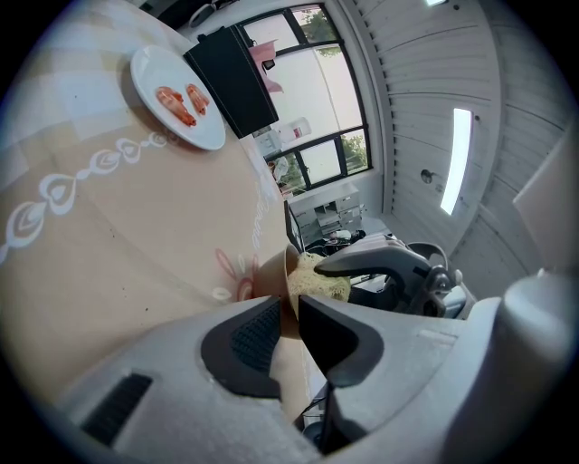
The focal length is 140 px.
Prompt: Which is the far one, the bowl near (274, 269) or the spot at (387, 229)?
Response: The spot at (387, 229).

Prompt: Tell me if the scrubber near (319, 283) is nearer to the camera than 60 mm. (yes/no)
Response: No.

Prompt: Where along the depth axis is the spot at (343, 129), counting from the camera?
Response: Roughly 2197 mm.

